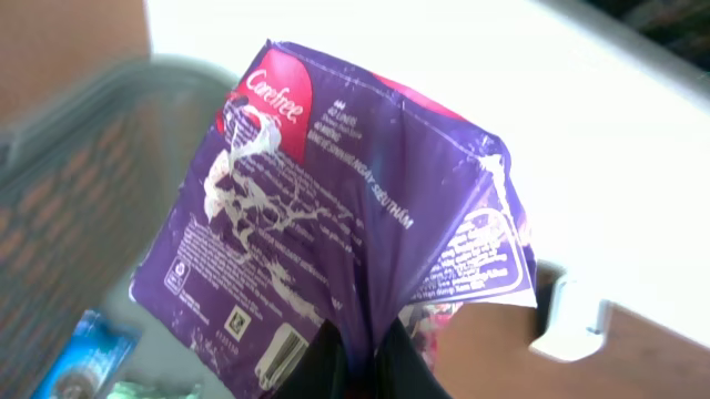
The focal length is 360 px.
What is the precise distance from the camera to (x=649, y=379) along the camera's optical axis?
649 mm

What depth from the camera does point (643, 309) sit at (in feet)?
2.342

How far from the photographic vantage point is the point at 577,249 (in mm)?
643

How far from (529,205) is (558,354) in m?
0.259

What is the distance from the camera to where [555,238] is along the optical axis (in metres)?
0.639

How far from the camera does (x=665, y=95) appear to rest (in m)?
0.412

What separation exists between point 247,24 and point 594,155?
20.27 inches

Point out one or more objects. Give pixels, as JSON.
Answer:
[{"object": "grey wire basket", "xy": [77, 144]}, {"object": "purple Carefree pack", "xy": [332, 200]}, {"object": "barcode", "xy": [284, 357]}]

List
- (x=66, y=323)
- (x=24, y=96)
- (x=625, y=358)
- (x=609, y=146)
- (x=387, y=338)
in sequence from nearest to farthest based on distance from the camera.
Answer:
1. (x=387, y=338)
2. (x=66, y=323)
3. (x=609, y=146)
4. (x=24, y=96)
5. (x=625, y=358)

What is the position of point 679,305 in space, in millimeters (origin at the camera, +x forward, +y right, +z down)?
(671, 606, 199)

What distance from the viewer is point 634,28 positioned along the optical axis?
418mm

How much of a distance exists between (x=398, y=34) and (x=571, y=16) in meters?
0.193

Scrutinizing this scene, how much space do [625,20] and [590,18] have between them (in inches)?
2.15

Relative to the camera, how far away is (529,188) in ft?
1.872

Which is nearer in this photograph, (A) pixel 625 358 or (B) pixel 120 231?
(B) pixel 120 231

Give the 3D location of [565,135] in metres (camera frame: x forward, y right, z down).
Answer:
(0.483, 0.280, -0.086)

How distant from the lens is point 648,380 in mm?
646

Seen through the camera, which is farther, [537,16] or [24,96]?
[24,96]
